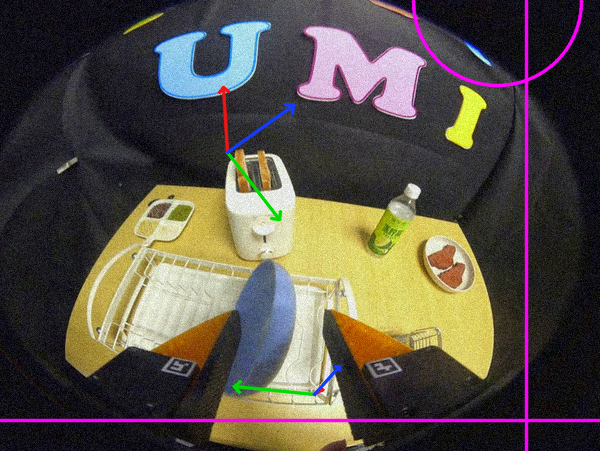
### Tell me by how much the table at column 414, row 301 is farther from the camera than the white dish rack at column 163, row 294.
2.1 inches

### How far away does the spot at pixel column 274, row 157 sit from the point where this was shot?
17.3 inches

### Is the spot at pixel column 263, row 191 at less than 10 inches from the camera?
nope

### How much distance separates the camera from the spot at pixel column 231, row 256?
16.1 inches

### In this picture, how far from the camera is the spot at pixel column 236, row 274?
14.4 inches

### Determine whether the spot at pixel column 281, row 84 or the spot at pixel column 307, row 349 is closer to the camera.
the spot at pixel column 307, row 349

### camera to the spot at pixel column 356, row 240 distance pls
18.9 inches

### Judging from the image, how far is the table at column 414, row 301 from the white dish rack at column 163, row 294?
20.2 inches

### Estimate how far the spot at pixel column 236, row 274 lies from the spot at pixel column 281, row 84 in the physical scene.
20.2 inches

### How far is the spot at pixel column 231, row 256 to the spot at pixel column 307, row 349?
10.3 inches

